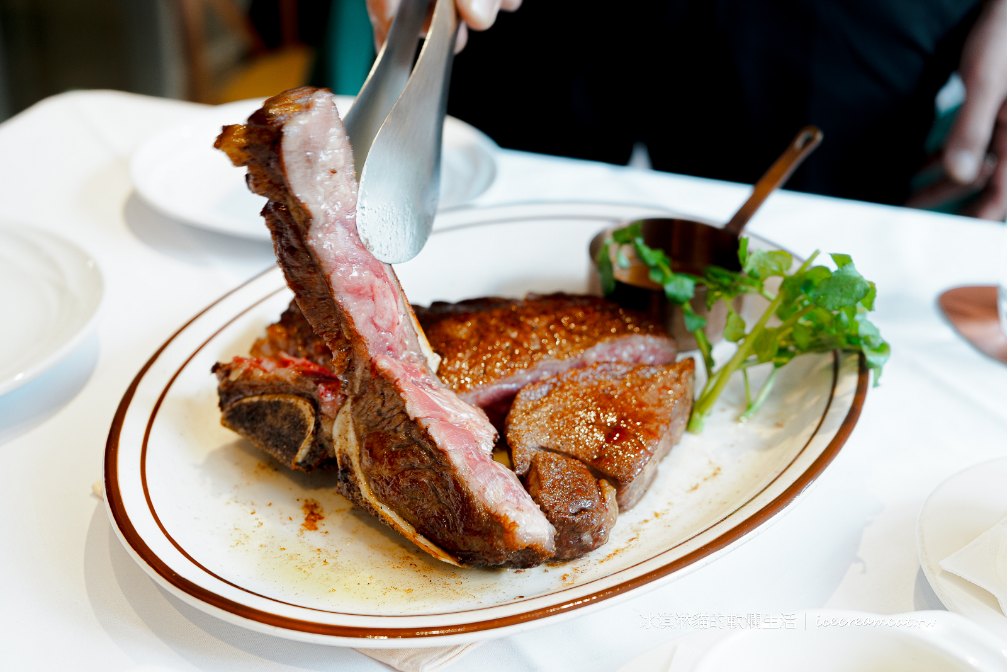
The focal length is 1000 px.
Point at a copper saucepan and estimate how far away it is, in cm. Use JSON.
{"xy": [698, 249], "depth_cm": 53.2}
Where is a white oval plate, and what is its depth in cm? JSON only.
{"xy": [371, 566], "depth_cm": 38.0}
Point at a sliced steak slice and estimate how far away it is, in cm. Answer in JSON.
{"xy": [381, 353], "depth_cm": 38.8}
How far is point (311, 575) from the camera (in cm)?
37.4
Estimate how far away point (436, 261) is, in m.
0.553
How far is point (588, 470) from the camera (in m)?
0.409
